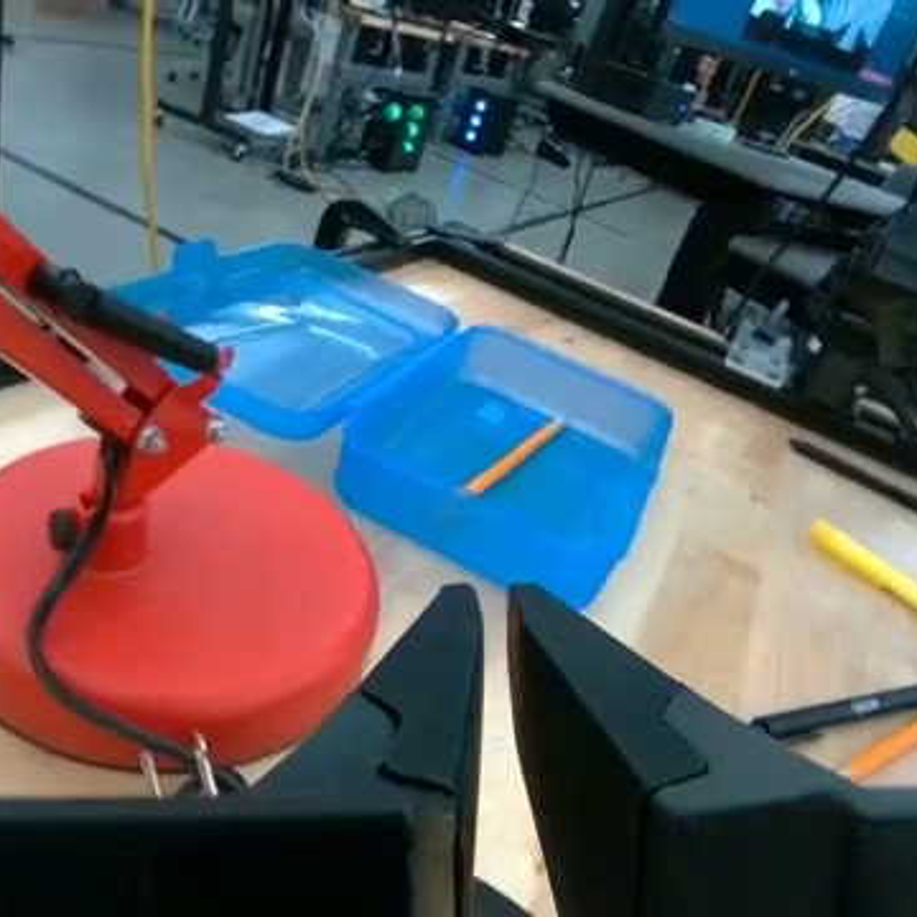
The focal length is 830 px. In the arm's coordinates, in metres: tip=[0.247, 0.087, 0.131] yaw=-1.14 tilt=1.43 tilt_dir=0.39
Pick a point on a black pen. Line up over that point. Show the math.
Black pen: pixel (880, 701)
Spot straight below the gripper: below the picture
Error right in the picture ≈ 0.245 m
Error up in the picture ≈ 0.181 m
Picture right, in the arm's axes = (cos(yaw), sin(yaw)) = (cos(-1.14), sin(-1.14)) = (0.418, -0.909)
Picture up, in the arm's axes = (-sin(yaw), cos(yaw)) = (0.909, 0.418)
Move = error right · picture right + error up · picture up = 0.245 · (0.418, -0.909) + 0.181 · (0.909, 0.418) = (0.267, -0.147) m
New position = tip + move = (0.247, 0.087) + (0.267, -0.147) = (0.514, -0.060) m
Distance to move = √(0.267² + (-0.147)²) = 0.305 m
Lined up before moving (within 0.02 m)? 0.305 ≥ 0.02, so no
